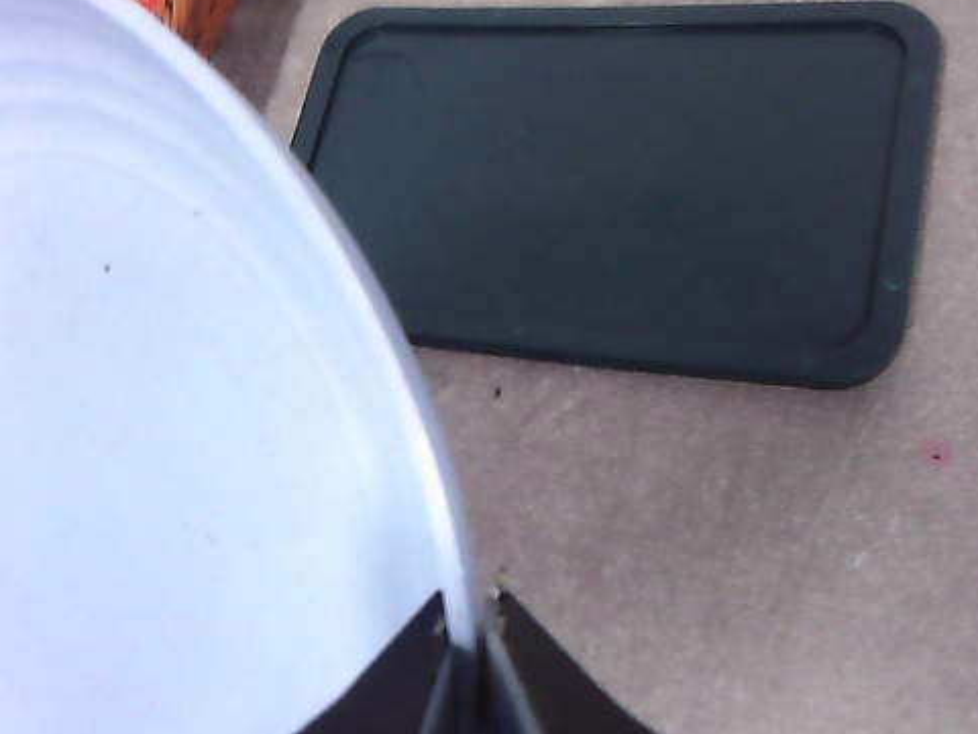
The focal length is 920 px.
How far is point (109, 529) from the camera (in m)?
0.179
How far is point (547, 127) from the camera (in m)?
0.394
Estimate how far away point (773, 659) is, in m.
0.307
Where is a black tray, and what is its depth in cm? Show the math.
Pixel: (669, 190)
Opposite edges: (294, 140), (918, 200)
Apparent size = sqrt((918 - 294)**2 + (200 - 140)**2) = 627 px
Physical size ~ 26.5 cm
Depth = focal length * physical size / apparent size = 920 * 26.5 / 627 = 38.9 cm
